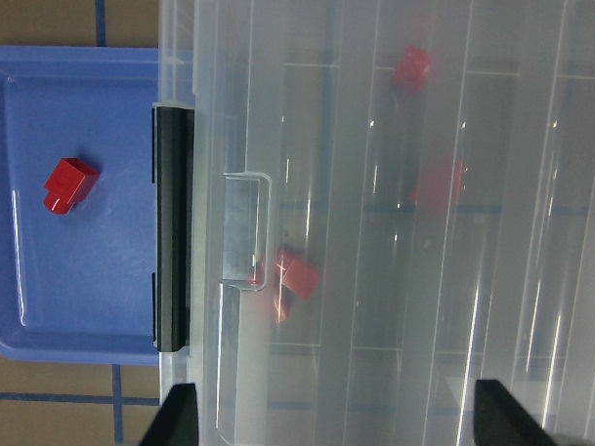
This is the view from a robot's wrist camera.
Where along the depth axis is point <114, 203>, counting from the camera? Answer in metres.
0.490
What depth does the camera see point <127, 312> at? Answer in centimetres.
50.7
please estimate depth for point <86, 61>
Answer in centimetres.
44.5
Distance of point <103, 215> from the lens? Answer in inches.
19.4
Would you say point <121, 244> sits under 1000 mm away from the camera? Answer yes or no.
Yes.
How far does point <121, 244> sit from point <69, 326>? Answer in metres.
0.115
